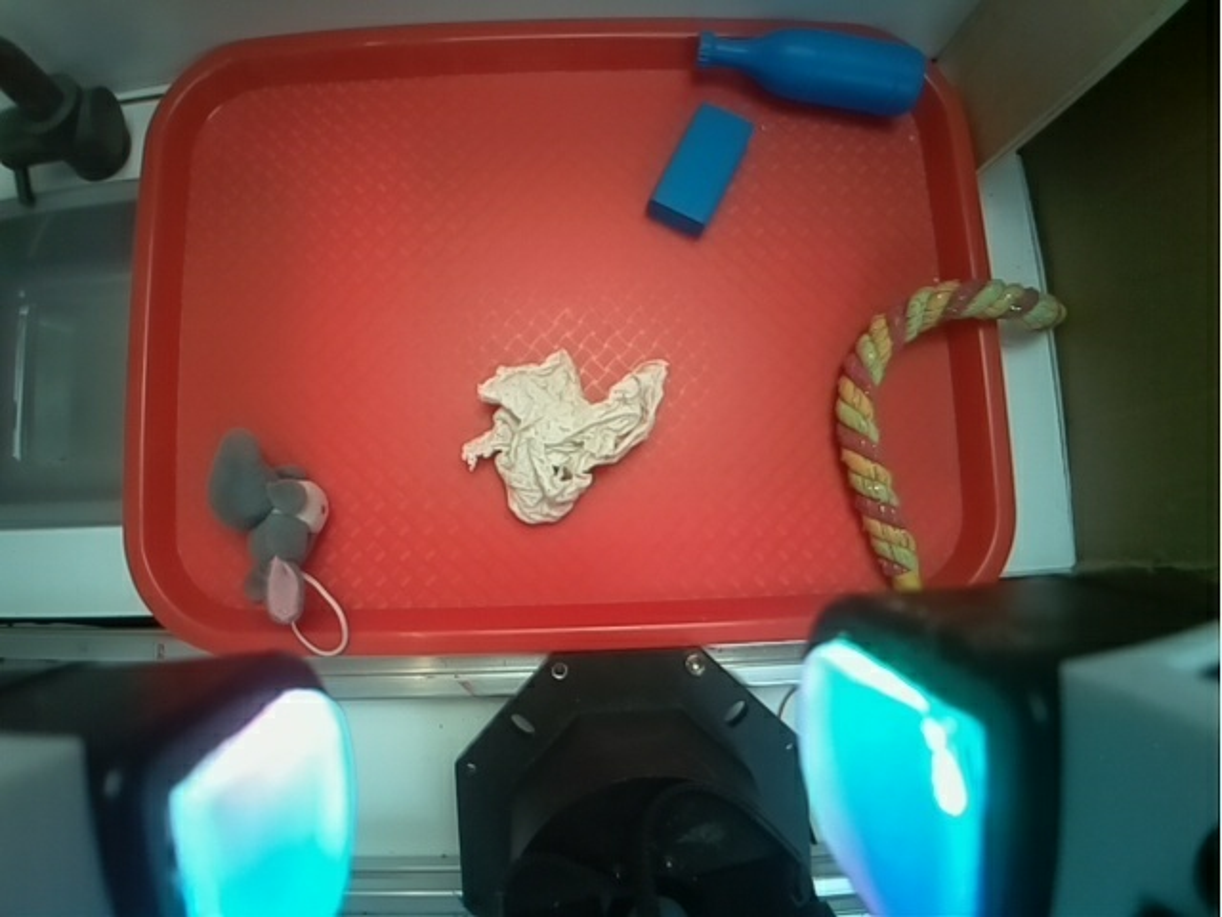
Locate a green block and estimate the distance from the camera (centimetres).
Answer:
No green block in this image.
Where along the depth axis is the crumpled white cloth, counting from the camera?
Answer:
27.5 cm.
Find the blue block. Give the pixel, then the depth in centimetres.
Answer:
column 701, row 169, 30.0 cm
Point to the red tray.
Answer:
column 384, row 191
